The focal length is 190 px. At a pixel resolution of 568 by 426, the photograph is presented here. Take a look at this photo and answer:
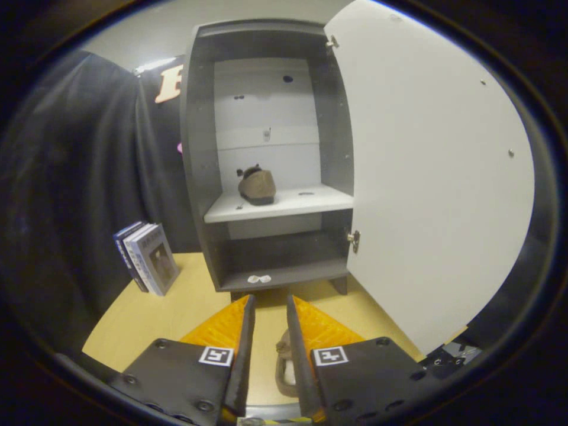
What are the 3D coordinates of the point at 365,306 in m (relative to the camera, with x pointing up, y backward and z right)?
(-0.303, -0.458, 0.236)

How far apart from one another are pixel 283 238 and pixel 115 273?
0.760 meters

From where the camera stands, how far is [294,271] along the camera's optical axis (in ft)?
1.606

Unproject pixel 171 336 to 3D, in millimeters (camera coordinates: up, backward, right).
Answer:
(-365, -338, -291)

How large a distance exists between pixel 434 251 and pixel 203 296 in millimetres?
615

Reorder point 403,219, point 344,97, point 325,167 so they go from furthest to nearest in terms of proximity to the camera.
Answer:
point 325,167, point 344,97, point 403,219

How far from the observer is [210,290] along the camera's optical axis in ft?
1.814

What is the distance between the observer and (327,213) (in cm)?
67.5

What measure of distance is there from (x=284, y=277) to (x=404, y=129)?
1.465ft

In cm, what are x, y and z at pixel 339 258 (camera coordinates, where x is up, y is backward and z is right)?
(-15.3, -54.0, 16.6)

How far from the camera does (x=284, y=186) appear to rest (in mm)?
665

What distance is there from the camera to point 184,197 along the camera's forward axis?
766mm

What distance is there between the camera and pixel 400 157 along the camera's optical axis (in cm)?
26.2

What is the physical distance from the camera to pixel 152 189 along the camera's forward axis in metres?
0.725

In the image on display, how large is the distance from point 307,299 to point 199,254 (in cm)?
54.7

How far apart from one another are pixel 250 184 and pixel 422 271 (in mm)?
389

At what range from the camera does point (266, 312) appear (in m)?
0.469

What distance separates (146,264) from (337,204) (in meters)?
0.561

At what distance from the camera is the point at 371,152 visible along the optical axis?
1.099 feet

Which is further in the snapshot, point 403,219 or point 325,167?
point 325,167

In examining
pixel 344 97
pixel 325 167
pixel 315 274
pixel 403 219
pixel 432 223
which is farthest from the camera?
pixel 325 167

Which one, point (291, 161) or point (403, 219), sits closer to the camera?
point (403, 219)
